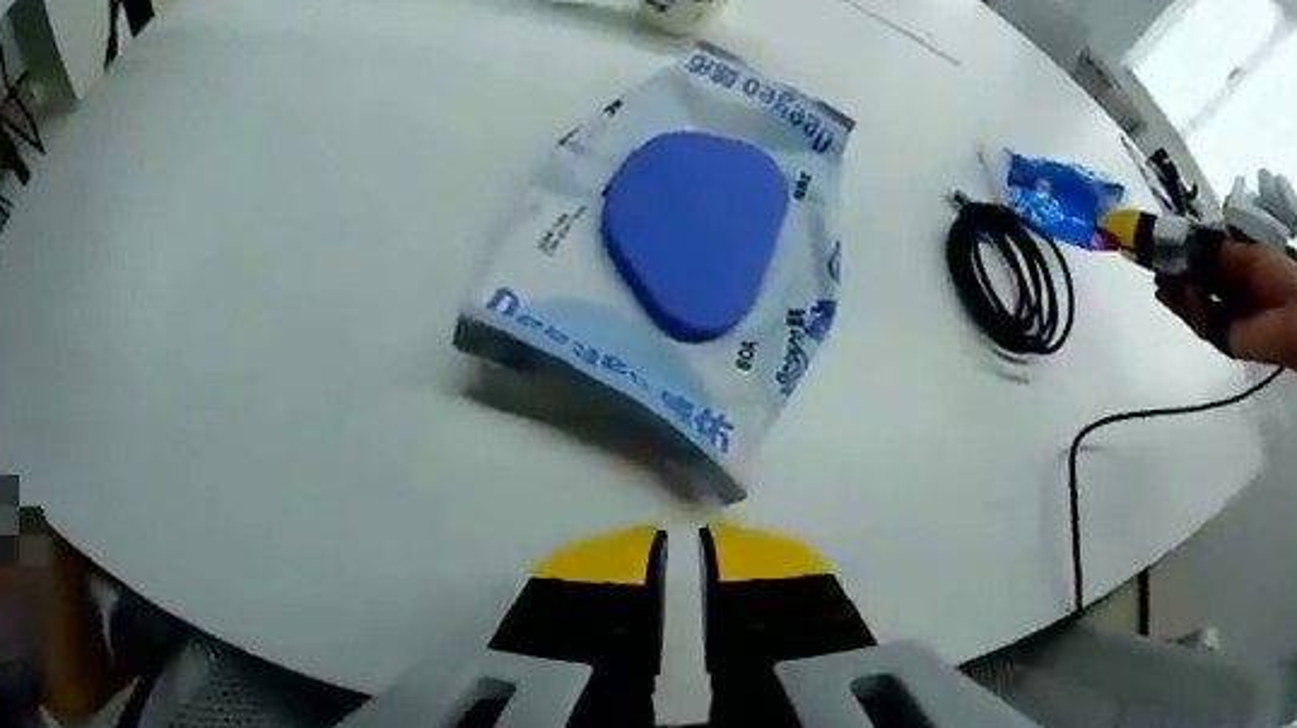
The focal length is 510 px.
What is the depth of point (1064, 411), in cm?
26.3
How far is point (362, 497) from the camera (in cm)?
12.6
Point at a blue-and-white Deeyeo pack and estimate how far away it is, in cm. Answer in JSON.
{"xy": [664, 259], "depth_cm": 19.1}
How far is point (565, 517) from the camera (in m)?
0.15
